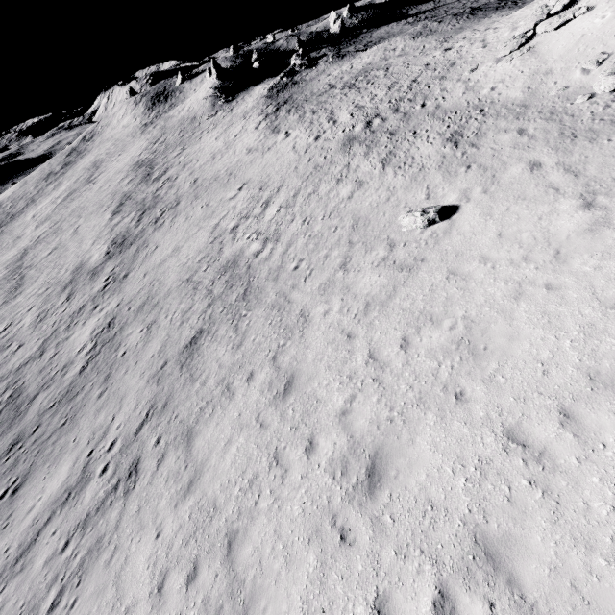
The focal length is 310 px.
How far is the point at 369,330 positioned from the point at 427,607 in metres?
6.91

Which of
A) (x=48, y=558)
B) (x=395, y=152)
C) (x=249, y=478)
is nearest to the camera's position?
(x=249, y=478)

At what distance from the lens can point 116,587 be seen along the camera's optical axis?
836cm

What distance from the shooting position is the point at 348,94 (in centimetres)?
2942

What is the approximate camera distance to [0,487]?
12.7 m

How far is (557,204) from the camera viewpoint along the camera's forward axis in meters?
10.5

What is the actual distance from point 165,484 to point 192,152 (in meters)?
38.7

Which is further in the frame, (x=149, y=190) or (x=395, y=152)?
(x=149, y=190)

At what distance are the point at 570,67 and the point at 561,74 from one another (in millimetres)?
433

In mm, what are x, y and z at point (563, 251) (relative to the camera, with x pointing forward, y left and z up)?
(9156, -7625, 1674)

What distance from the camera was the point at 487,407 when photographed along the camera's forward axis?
23.4 ft

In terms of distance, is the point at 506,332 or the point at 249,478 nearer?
the point at 506,332

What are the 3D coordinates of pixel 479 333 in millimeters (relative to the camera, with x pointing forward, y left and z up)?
(8594, -4794, -739)

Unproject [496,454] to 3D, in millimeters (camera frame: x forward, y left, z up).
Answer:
(6410, -3936, -3055)

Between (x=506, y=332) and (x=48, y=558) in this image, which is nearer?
(x=506, y=332)

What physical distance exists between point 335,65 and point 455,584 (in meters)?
52.1

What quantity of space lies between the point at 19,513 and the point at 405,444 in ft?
47.2

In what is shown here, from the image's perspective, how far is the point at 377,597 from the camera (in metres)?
5.75

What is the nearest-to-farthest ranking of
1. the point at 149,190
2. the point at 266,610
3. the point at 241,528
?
the point at 266,610 → the point at 241,528 → the point at 149,190

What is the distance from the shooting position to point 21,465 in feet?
43.3

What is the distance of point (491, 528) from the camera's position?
564 cm

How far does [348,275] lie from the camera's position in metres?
13.5

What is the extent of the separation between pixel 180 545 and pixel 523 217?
14.9m
